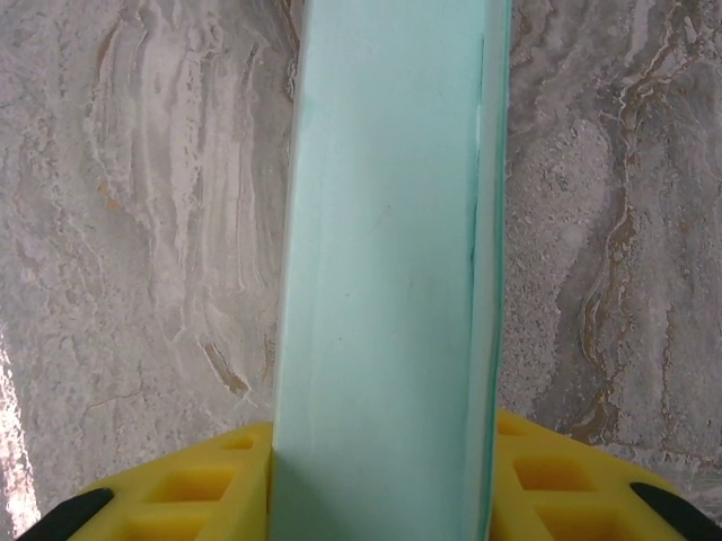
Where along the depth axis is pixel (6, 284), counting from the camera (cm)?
15.7 cm

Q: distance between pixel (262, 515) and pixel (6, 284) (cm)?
14.6 cm

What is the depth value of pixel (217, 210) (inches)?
7.1 in

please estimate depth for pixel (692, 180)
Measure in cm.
24.8 cm

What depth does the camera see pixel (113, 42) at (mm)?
176 mm

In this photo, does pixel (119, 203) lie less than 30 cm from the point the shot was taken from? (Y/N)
Y

